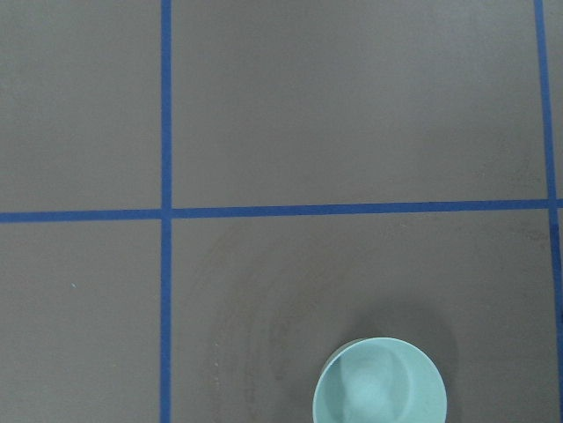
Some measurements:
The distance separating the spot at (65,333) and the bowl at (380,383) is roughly 31 cm.
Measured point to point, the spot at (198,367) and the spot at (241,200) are 17 cm apart.
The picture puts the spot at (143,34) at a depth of 41 cm.
